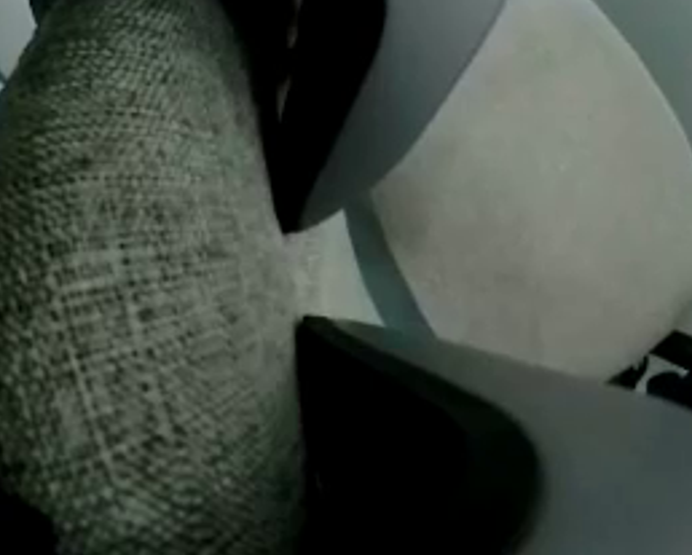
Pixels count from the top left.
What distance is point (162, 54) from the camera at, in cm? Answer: 5.6 cm.
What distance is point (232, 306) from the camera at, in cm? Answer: I'd estimate 7.2 cm.
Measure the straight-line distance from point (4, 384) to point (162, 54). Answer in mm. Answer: Close to 59 mm.
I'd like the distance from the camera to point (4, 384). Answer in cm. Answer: 4.6 cm from the camera.
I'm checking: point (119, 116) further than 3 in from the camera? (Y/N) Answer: N
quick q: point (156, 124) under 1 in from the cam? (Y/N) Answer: N
